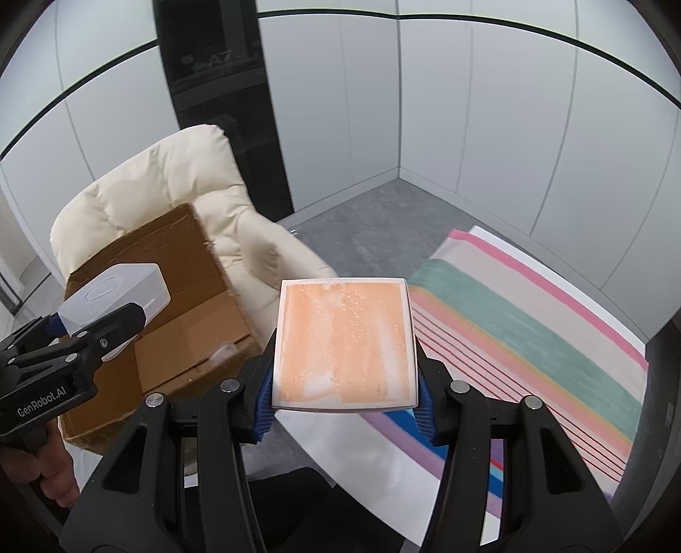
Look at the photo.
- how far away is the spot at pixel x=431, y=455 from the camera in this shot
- approximately 0.249 metres
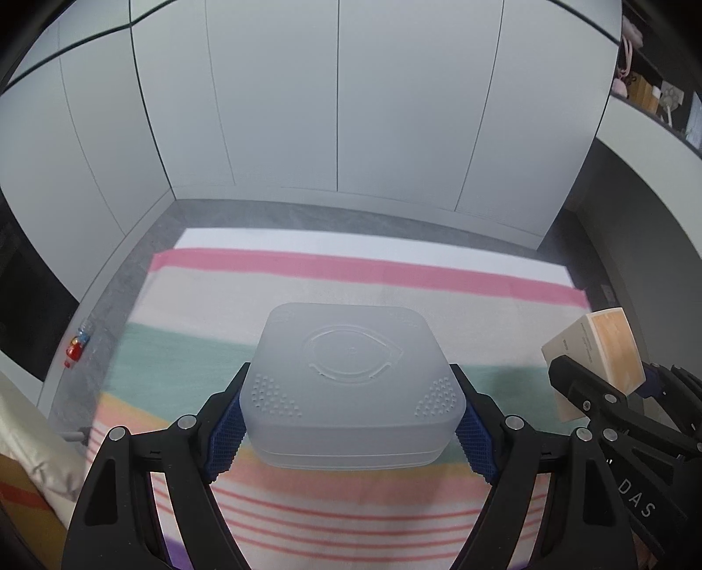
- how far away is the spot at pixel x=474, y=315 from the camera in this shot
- approximately 0.247 metres
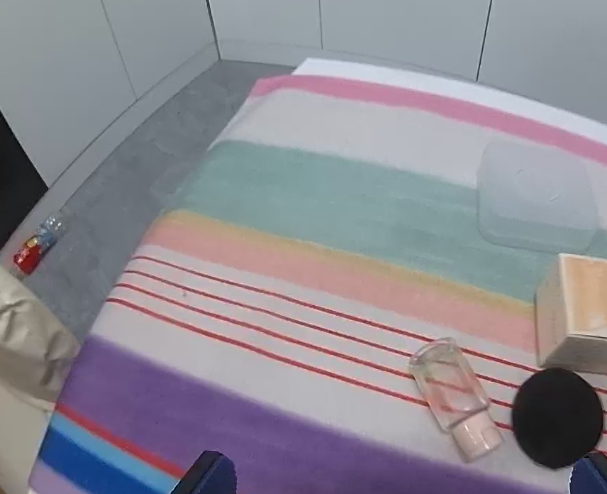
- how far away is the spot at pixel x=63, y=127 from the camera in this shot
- approximately 1.037 metres
